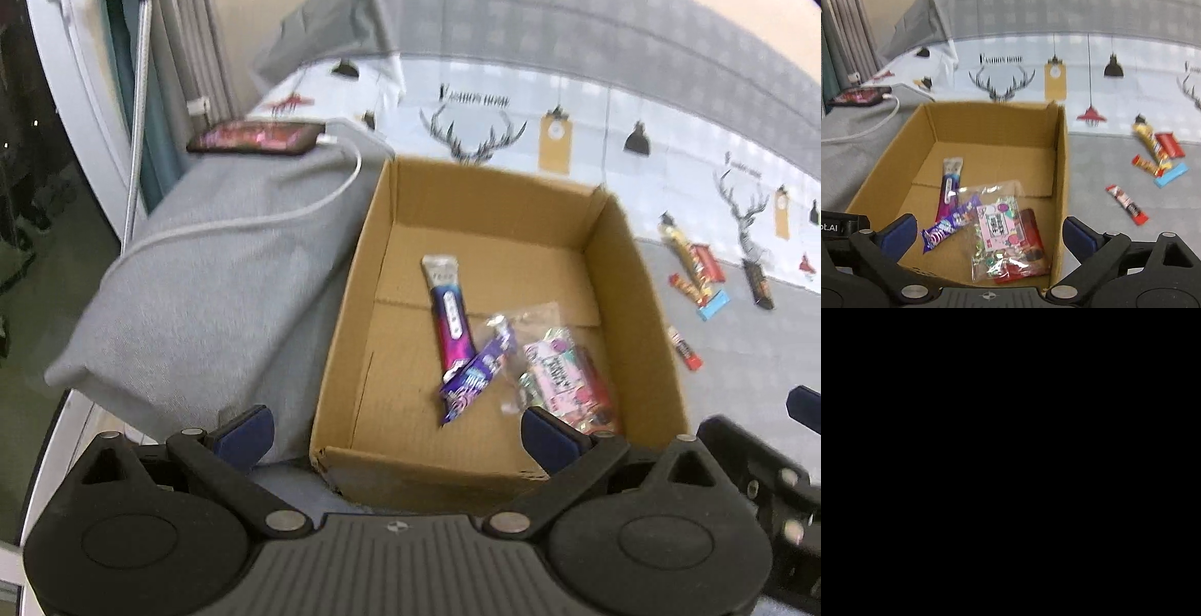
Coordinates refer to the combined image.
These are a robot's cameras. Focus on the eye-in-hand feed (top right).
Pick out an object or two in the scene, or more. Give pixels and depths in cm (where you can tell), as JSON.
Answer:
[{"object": "red-and-black stick", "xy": [1126, 204], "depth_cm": 41.1}, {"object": "purple snack bag", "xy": [952, 223], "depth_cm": 35.9}, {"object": "red packet", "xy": [1031, 237], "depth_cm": 34.4}, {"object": "purple-and-silver stick pack", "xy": [951, 187], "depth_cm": 42.6}, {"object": "brown cardboard box", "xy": [1062, 169]}, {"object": "phone", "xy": [859, 97], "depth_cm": 45.4}]

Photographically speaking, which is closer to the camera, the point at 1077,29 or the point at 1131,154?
the point at 1131,154

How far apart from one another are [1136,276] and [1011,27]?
70.6 cm

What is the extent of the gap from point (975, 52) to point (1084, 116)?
35.2cm

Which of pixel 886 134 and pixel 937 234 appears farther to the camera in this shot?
pixel 886 134

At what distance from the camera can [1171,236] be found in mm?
81

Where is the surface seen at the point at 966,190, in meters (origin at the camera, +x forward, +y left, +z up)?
(0.403, 0.072, -0.059)

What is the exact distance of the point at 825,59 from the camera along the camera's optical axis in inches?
26.50

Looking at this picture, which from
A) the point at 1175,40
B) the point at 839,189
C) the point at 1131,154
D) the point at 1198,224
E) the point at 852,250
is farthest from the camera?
the point at 1175,40

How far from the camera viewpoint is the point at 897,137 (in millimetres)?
402

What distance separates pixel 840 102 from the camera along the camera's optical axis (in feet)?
1.451

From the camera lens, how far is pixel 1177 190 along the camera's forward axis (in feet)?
1.385

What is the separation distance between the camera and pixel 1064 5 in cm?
59.6

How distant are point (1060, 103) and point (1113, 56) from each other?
204mm

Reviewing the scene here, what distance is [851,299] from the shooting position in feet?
0.147

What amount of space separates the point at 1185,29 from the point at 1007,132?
60.4 centimetres

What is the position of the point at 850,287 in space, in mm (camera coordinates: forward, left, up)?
(49, 41, -35)

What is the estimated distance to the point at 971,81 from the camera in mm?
710
